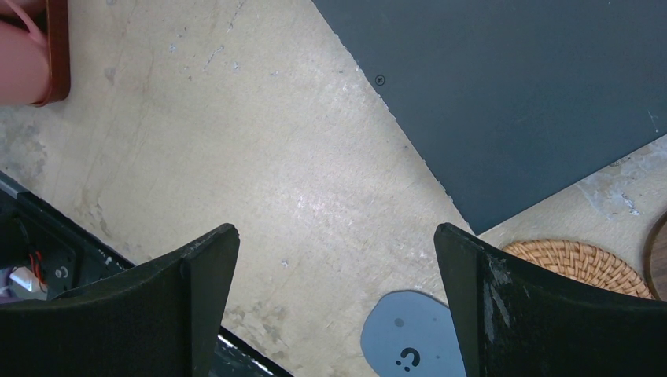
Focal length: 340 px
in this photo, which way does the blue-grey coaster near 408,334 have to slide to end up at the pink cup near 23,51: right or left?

left

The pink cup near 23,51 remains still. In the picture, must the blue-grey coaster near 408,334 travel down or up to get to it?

up

